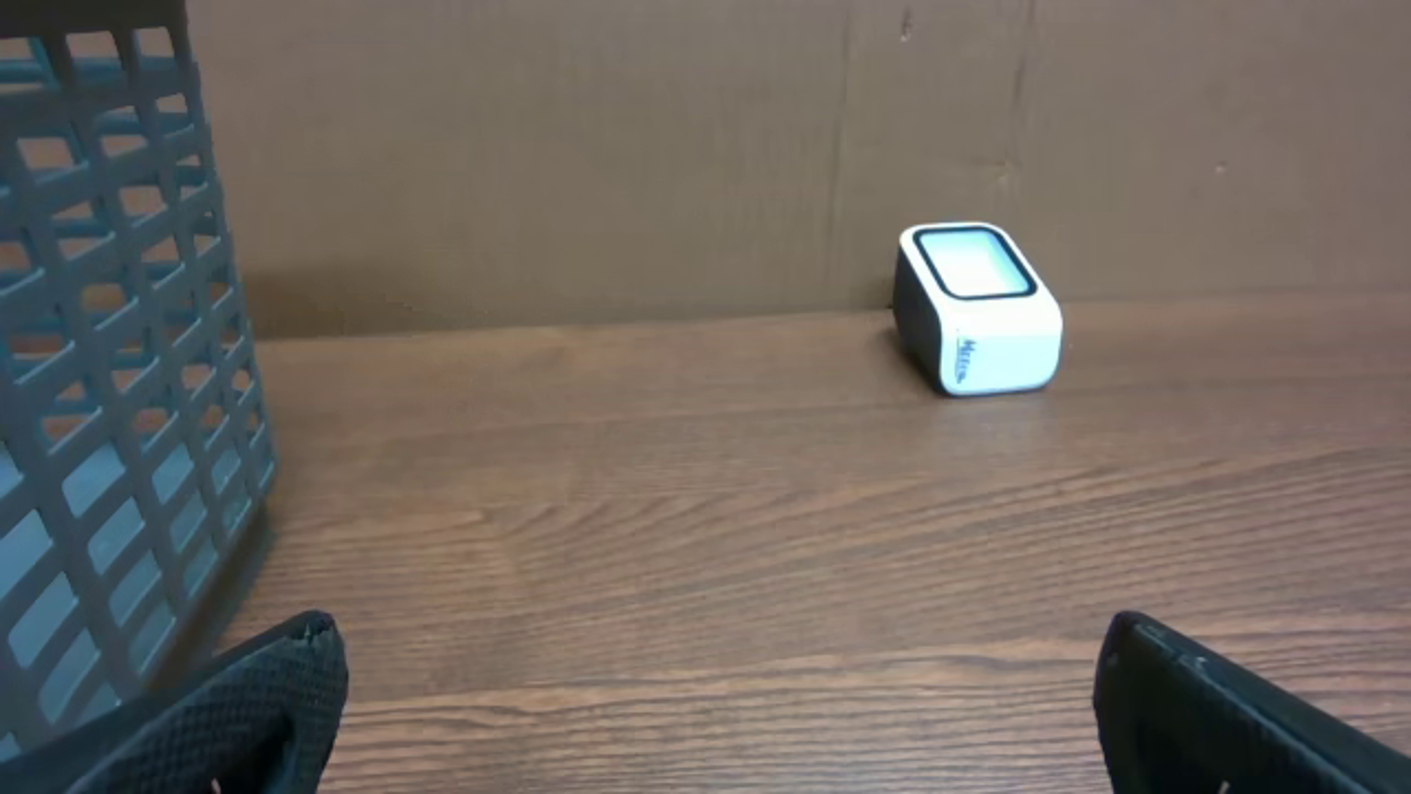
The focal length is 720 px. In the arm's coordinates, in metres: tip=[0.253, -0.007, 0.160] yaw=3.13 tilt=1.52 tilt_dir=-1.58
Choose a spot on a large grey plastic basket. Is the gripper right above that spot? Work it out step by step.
Large grey plastic basket: at (111, 398)
Going straight down, the gripper lands: below the image
Offset right in the image ≈ -0.194 m
Offset up in the image ≈ 0.134 m
Image right, in the arm's axes = (cos(yaw), sin(yaw)) = (cos(3.13), sin(3.13)) = (-1.000, 0.012)
Image up, in the arm's axes = (-sin(yaw), cos(yaw)) = (-0.012, -1.000)
Move = offset right * image right + offset up * image up = -0.194 * (-1.000, 0.012) + 0.134 * (-0.012, -1.000) = (0.192, -0.136) m
Goal = tip + move = (0.253, -0.007) + (0.192, -0.136) = (0.445, -0.143) m
Distance to move = sqrt(0.192^2 + (-0.136)^2) = 0.235 m
Lined up (within 0.02 m)? 0.235 >= 0.02, so no
